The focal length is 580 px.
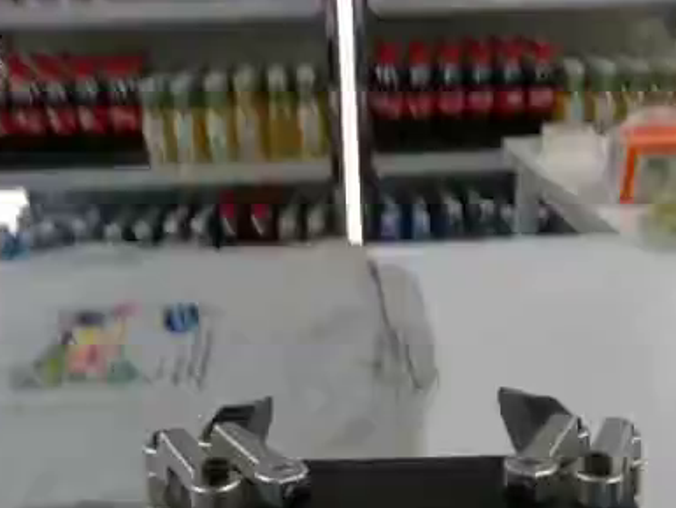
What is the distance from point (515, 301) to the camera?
424mm

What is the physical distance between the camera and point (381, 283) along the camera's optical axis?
44.6cm

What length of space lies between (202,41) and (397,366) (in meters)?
1.120

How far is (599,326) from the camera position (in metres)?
0.395

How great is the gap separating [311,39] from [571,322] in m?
1.018

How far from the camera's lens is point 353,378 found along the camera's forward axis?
351 millimetres

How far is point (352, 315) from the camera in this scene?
41.1 cm

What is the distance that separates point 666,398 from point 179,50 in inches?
48.32

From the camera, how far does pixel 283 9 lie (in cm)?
114.4

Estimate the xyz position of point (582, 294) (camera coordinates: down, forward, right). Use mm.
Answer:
(31, 430, 186)

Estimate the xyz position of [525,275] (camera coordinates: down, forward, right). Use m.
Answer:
(0.017, 0.458, 0.151)

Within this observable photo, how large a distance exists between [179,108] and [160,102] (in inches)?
1.78

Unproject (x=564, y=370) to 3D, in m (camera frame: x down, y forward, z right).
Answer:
(0.072, 0.353, 0.142)

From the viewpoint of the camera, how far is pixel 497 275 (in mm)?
458

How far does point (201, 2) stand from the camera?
3.756ft

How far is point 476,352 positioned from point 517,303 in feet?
0.234

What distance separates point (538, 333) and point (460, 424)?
10.8cm

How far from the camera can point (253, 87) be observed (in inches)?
48.61
